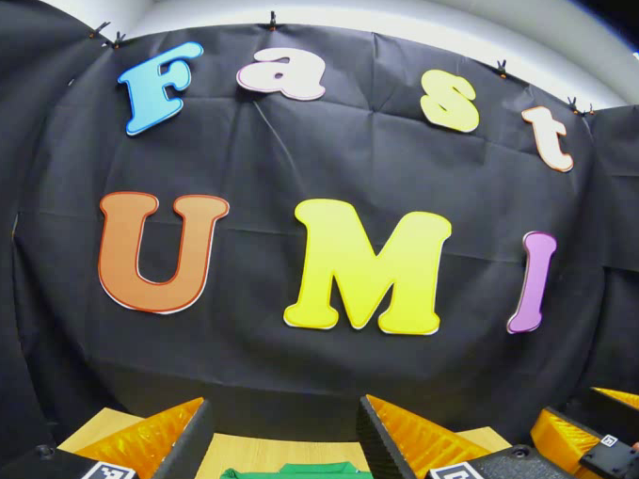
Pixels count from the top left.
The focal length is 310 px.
Input: Length of the straight line joining pixel (492, 197) and pixel (420, 148)?
Options: 0.22 m | 0.38 m
Output: 0.22 m
Input: Where along the depth axis is pixel (240, 328), counting from the camera?
Options: 0.57 m | 0.92 m
Output: 0.57 m
Input: How far from pixel (240, 328) is pixel (373, 325)?
Options: 0.84 m | 0.28 m | 0.58 m | 0.40 m
Output: 0.28 m
Input: How far off is pixel (341, 266) from whoever took this picture?
Options: 0.37 m | 0.60 m | 0.15 m | 0.23 m
Output: 0.60 m
Input: Depth to pixel (311, 191), please.
Options: 0.29 m | 1.37 m | 0.63 m
Output: 0.63 m
Input: What's the depth of pixel (492, 197) in this frame?
Options: 0.45 m | 0.93 m | 1.33 m | 0.65 m
Output: 0.65 m
